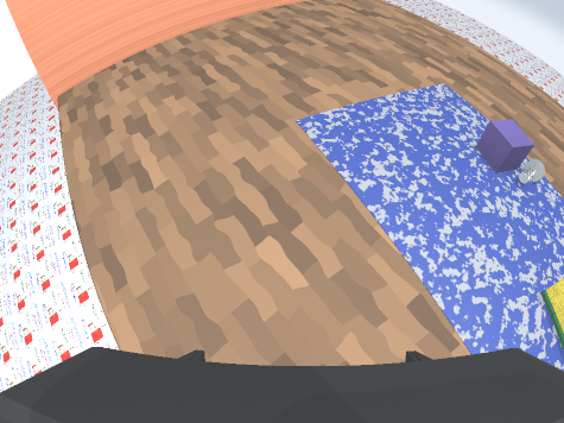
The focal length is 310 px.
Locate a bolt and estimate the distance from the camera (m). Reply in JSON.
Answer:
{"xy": [532, 171], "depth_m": 0.235}

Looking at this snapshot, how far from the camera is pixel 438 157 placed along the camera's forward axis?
0.266 m

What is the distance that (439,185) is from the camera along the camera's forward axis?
0.246 metres

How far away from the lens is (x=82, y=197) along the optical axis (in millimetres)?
258

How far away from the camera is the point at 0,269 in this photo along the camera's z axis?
4.171 ft

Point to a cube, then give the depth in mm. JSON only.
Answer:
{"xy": [504, 145], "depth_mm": 235}

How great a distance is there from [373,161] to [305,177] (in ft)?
0.211

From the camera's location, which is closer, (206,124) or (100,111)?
(206,124)

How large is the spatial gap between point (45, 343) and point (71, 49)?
4.383 feet

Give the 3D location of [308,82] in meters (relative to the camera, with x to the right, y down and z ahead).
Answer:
(0.028, -0.153, 0.341)

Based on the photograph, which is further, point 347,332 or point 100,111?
point 100,111

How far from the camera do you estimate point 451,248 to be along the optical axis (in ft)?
0.690

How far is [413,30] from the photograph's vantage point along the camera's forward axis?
461 millimetres

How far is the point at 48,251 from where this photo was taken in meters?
1.323

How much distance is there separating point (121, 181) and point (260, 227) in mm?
148

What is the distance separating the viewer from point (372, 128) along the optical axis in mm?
289

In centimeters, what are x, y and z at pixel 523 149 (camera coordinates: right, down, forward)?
(23.1, -6.7, 23.0)

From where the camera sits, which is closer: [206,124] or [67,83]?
[206,124]

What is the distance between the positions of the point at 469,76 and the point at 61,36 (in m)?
0.614
